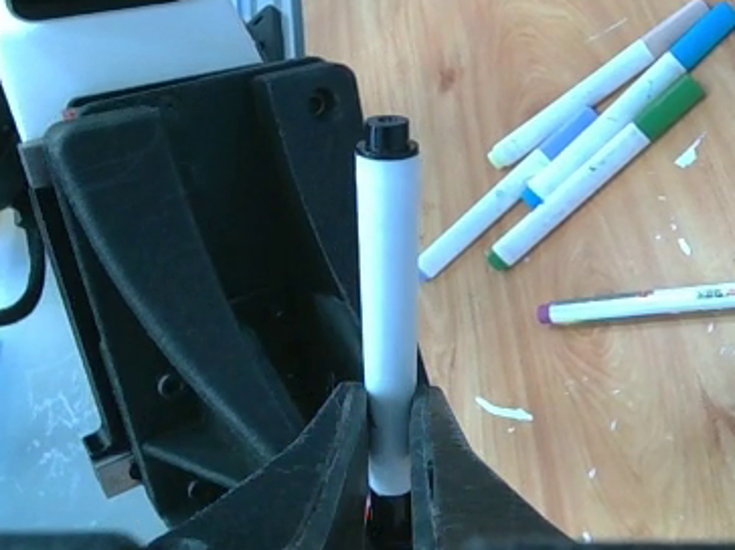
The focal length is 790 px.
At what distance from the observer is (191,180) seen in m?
0.178

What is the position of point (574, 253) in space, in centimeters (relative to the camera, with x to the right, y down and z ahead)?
(9.5, -1.0, 35.5)

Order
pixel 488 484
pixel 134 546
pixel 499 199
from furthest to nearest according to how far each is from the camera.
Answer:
pixel 499 199
pixel 488 484
pixel 134 546

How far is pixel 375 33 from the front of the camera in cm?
53.9

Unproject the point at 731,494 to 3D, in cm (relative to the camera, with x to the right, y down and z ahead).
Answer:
(13.0, 7.8, 26.8)

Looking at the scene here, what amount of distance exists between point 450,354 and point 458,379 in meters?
0.015

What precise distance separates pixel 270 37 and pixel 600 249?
36.5 centimetres

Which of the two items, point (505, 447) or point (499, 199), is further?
point (499, 199)

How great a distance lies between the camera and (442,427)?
4.65 inches

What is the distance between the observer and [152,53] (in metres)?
0.186

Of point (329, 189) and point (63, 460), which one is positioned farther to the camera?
point (63, 460)

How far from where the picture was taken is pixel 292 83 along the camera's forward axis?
0.573 feet

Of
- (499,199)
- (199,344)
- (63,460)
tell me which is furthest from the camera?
(63,460)

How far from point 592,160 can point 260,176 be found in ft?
0.690

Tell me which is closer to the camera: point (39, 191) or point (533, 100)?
point (39, 191)

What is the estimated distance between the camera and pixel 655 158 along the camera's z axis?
34.2 cm

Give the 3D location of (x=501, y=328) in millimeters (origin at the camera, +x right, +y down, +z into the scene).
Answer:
(64, 25, 369)

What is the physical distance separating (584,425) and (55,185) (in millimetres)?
234

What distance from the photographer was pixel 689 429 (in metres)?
0.287

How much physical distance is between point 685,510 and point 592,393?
0.205 feet

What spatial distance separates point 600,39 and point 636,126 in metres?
0.071

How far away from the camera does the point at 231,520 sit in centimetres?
8.4

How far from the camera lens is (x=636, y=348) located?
0.316 metres
